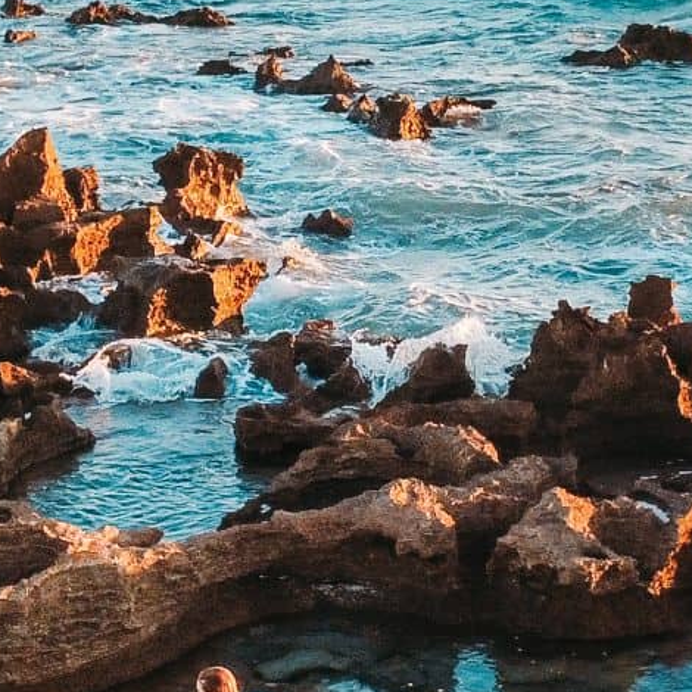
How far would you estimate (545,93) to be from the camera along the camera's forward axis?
38075 millimetres

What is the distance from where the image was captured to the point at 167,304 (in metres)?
24.7

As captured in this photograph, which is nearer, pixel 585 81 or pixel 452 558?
pixel 452 558

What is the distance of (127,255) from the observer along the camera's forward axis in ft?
88.3

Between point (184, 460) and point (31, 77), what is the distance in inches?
772

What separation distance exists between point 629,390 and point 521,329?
17.5ft

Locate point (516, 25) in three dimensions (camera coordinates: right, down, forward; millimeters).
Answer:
(3400, -6423, 43751)

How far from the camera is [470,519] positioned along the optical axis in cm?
1770

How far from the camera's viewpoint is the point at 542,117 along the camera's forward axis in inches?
1432

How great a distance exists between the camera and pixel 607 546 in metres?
17.4

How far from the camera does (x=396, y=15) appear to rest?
45295mm

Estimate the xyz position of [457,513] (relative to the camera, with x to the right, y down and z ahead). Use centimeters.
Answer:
(91, 138, 1770)

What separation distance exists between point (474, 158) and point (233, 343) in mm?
10188

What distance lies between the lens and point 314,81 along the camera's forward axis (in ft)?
123

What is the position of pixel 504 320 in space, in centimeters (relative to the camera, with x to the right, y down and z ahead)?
(191, -31, 2611)

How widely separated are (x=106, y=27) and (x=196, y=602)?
2887 cm

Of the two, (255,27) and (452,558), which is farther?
(255,27)

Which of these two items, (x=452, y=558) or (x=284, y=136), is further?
(x=284, y=136)

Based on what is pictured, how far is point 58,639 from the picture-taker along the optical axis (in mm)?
16011

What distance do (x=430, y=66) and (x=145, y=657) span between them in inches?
1001

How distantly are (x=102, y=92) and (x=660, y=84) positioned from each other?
991 centimetres

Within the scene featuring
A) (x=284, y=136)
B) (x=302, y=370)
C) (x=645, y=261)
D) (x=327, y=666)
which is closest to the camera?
(x=327, y=666)

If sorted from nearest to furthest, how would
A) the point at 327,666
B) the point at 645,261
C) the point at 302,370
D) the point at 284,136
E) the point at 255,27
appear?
the point at 327,666 < the point at 302,370 < the point at 645,261 < the point at 284,136 < the point at 255,27
